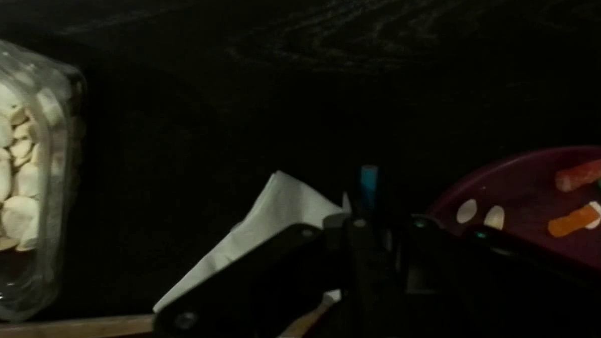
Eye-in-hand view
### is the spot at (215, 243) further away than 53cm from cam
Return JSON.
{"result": false}

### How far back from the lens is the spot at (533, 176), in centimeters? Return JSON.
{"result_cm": 22.0}

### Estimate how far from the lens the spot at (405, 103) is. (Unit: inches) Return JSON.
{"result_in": 8.1}

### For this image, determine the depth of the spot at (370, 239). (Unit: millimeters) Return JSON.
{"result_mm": 118}

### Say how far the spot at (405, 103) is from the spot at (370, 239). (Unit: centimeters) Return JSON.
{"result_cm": 11.2}

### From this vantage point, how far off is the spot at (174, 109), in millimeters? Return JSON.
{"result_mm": 204}

